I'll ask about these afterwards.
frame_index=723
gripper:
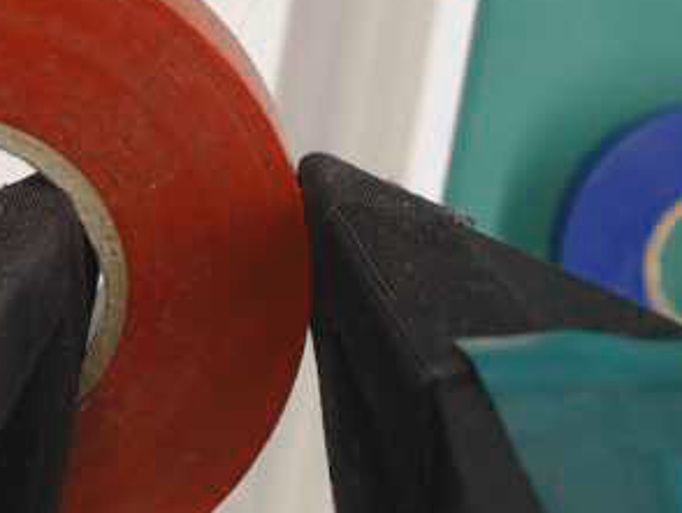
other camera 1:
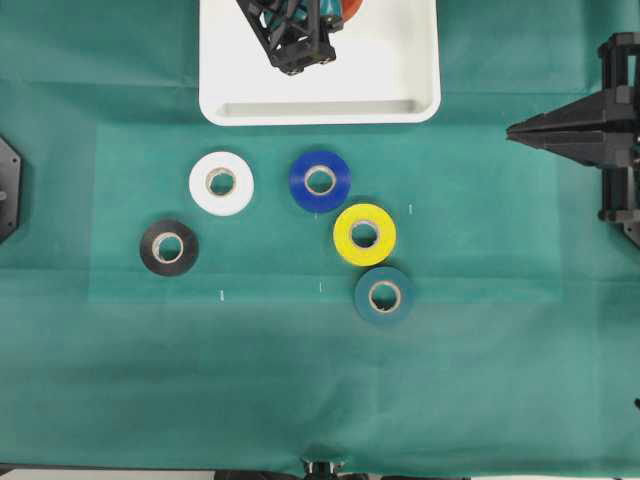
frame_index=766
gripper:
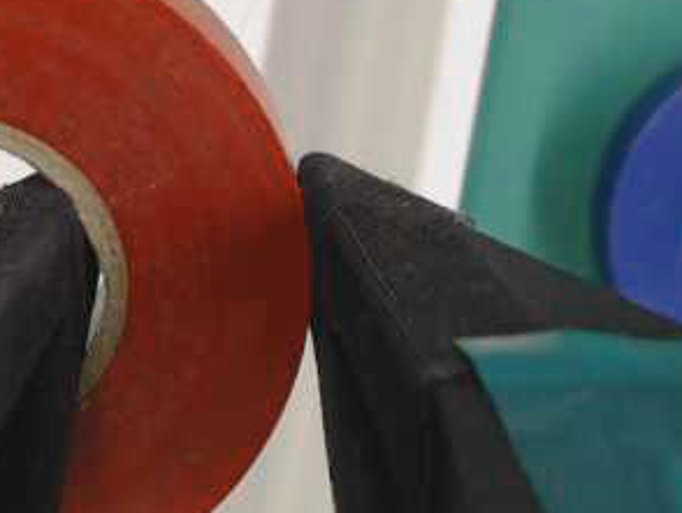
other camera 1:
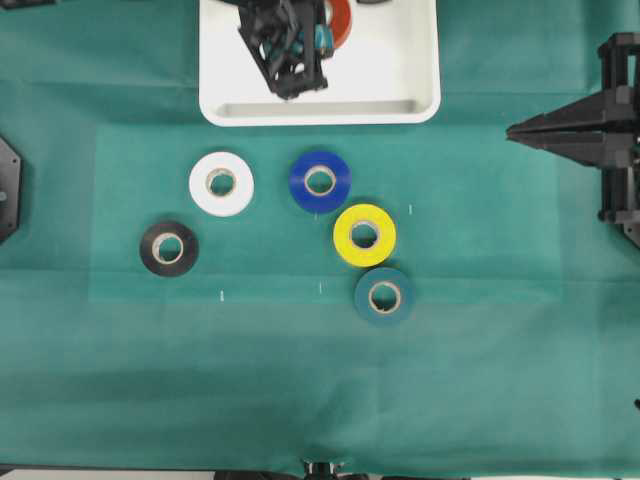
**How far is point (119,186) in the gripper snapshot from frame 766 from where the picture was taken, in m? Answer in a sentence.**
Point (119,186) in the gripper snapshot from frame 766 lies at roughly 0.141 meters from the camera.

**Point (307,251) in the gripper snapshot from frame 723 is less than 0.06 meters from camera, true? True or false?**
False.

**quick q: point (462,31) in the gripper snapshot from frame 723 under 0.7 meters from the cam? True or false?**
True.

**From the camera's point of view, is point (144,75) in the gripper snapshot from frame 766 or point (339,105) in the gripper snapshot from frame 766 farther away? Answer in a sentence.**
Of point (339,105) in the gripper snapshot from frame 766 and point (144,75) in the gripper snapshot from frame 766, the one with the larger depth is point (339,105) in the gripper snapshot from frame 766.

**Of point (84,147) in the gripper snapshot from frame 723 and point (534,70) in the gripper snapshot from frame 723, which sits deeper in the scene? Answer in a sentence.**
Between point (84,147) in the gripper snapshot from frame 723 and point (534,70) in the gripper snapshot from frame 723, the one lying at greater depth is point (534,70) in the gripper snapshot from frame 723.

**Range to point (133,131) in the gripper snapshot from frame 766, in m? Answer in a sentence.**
Seen from the camera, point (133,131) in the gripper snapshot from frame 766 lies at a depth of 0.139 meters.

